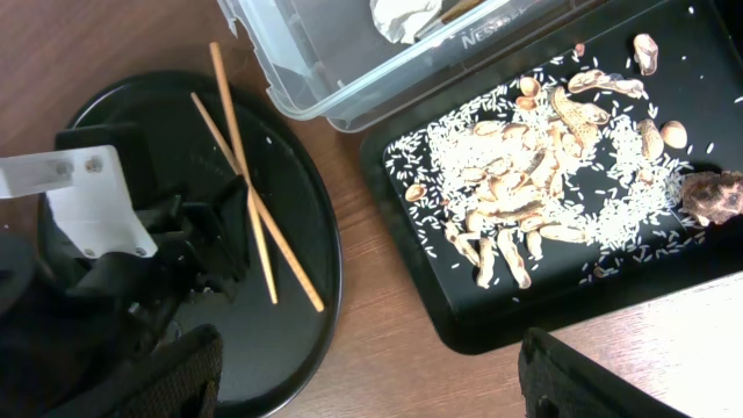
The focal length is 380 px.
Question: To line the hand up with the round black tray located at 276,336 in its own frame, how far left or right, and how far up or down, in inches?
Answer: Move 3.6in to the left and 7.7in down.

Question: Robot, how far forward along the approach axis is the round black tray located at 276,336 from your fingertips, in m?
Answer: The round black tray located at 276,336: 0.211m.

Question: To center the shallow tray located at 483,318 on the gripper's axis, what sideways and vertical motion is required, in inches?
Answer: You'd move 3.7in to the right and 5.6in down.

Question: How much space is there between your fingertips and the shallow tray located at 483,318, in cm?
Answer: Distance is 24.4cm.

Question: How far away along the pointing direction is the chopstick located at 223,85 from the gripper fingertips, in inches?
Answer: 11.2in or so.

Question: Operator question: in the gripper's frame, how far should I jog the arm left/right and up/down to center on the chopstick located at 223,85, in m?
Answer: Go 0.134m to the left and 0.031m up.

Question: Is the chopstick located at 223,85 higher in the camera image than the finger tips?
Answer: Yes.

